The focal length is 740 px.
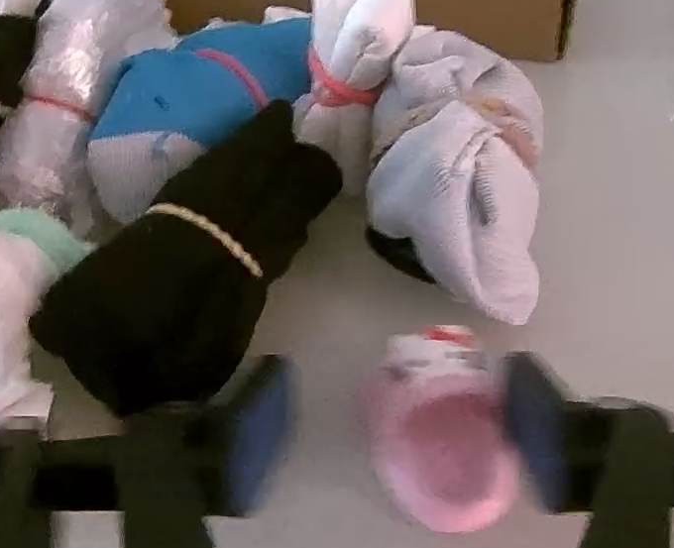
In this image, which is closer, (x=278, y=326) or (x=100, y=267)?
(x=100, y=267)

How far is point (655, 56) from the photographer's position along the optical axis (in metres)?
0.284

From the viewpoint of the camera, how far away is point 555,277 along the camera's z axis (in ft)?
0.644

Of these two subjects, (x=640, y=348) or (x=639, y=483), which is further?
(x=640, y=348)

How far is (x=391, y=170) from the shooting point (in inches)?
6.63

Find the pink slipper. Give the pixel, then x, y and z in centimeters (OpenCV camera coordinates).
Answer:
(443, 455), at (1.7, 3.1, 12.1)

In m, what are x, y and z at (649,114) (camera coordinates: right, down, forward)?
(0.116, -0.059, 0.253)

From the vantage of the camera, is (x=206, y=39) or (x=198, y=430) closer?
(x=198, y=430)

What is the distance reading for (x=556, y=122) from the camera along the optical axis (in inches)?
9.87

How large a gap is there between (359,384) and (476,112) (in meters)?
0.070

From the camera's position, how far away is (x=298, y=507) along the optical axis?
15.2 centimetres

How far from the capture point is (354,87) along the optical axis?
0.179 meters

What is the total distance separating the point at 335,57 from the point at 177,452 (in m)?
0.117

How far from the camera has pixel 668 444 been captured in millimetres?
83

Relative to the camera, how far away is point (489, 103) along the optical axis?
171 millimetres

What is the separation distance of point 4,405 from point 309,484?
0.069 meters

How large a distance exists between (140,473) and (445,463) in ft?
0.189

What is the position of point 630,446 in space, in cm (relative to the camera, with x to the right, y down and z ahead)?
(3.5, 2.2, 8.3)
